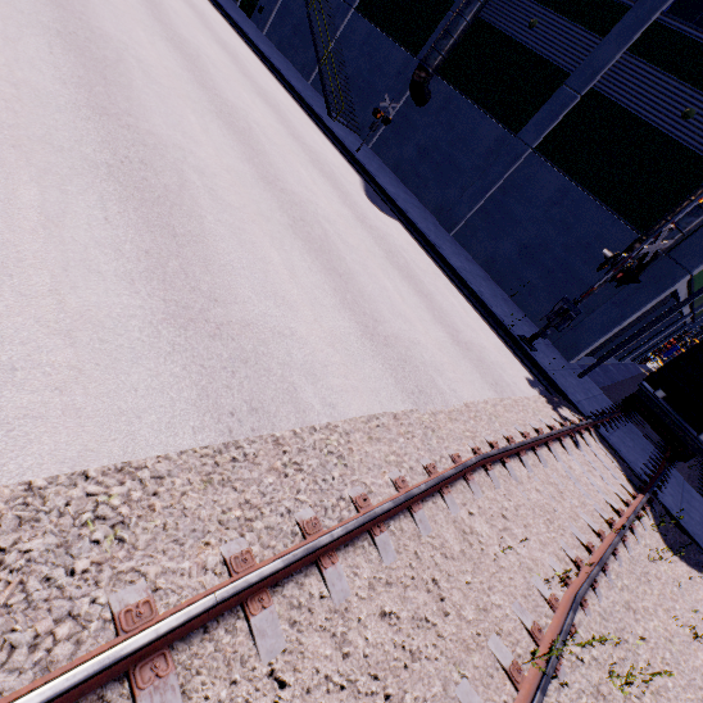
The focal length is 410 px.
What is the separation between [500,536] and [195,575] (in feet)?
14.6

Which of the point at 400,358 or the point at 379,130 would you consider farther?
the point at 379,130

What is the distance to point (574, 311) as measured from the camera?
1323cm

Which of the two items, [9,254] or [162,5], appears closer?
[9,254]

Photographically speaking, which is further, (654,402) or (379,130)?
(379,130)

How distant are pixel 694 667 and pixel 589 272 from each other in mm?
13298

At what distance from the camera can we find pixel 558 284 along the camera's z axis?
1725 cm

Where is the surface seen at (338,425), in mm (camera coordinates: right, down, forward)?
(-182, 946, 5406)

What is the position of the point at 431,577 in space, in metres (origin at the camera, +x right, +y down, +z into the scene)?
(0.85, 2.41, 4.57)

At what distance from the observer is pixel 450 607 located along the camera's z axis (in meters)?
4.47

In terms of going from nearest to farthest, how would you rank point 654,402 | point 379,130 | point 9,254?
point 9,254
point 654,402
point 379,130

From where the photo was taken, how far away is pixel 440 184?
67.7ft

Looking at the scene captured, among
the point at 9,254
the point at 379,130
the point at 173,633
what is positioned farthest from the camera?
the point at 379,130

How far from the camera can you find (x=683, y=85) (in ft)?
48.2

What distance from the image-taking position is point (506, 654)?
4486 mm

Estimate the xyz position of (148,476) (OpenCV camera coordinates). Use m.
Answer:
(-1.66, 1.01, 3.34)

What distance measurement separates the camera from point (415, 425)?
21.6 feet

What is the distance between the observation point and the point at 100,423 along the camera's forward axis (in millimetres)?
3444

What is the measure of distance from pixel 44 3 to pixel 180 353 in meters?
10.1

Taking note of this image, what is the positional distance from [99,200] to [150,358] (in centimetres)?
273

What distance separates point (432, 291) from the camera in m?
12.5

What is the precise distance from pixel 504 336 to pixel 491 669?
36.2 feet

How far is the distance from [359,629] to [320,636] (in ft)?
1.42
